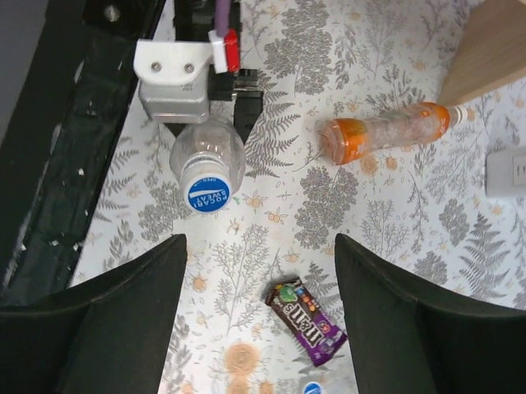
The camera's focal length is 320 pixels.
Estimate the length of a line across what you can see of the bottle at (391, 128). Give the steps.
Physical span ≈ 22.4 cm
Opposite edges: (322, 146), (466, 110)
Span in the image = √((466 − 322)² + (146 − 110)²) = 148 px
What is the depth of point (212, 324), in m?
0.429
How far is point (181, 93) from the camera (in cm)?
19.5
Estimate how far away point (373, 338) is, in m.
0.098
